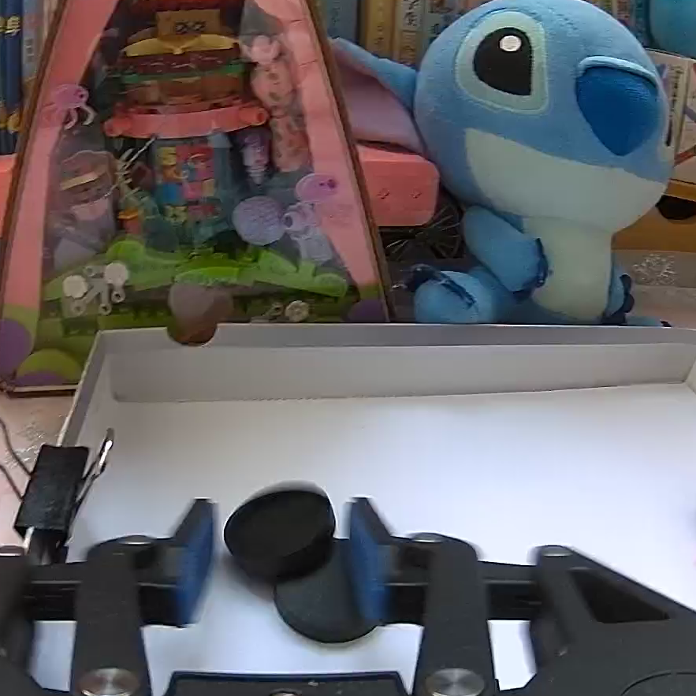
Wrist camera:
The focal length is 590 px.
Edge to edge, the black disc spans 1.3 inches.
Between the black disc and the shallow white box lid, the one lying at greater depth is the shallow white box lid.
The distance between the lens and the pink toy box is 8.4 inches.
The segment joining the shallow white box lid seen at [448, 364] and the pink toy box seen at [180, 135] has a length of 5.7 inches.
